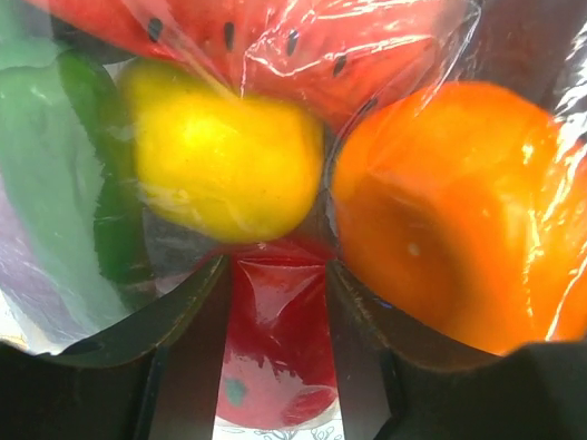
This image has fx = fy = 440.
* **sensor-to-point [449, 261] distance:** 12.0 cm.
* **distance from the fake food seen at [224, 166] to point [143, 38]:** 3.8 cm.
* **depth reading for point [235, 116]:** 11.9 cm.
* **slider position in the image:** Slider not visible.
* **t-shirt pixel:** Not in view.
